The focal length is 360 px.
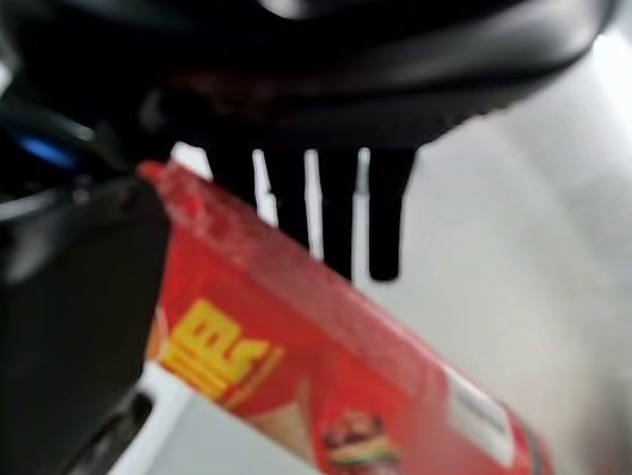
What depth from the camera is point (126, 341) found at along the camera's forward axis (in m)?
0.07

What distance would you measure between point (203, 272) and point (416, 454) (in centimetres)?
8.5

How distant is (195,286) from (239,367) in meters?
0.03

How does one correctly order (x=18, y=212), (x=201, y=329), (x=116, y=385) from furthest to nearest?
(x=201, y=329), (x=116, y=385), (x=18, y=212)

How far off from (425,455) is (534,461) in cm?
4.5

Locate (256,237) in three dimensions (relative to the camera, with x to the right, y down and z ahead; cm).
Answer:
(-1.8, 0.0, 10.8)

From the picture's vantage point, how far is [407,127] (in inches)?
2.63

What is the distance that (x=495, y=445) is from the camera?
0.12m

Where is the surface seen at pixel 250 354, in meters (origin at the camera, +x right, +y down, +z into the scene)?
(-0.019, 0.033, 0.104)

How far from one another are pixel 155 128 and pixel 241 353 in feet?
0.22

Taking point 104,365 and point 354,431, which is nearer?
point 104,365

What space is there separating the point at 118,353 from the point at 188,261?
0.117 ft

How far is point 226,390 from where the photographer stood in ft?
0.35

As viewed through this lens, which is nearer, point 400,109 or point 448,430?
point 400,109

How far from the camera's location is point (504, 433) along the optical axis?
12.5 centimetres

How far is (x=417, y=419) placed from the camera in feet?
0.37

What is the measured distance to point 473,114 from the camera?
6.4cm

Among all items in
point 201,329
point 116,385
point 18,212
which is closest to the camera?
point 18,212

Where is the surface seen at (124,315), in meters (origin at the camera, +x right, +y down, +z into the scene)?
(-0.033, 0.014, 0.064)

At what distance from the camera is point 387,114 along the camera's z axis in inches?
2.39

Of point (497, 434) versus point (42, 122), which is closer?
point (42, 122)

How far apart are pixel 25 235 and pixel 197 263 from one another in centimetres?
5.2

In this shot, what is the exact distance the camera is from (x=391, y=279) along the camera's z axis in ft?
0.41
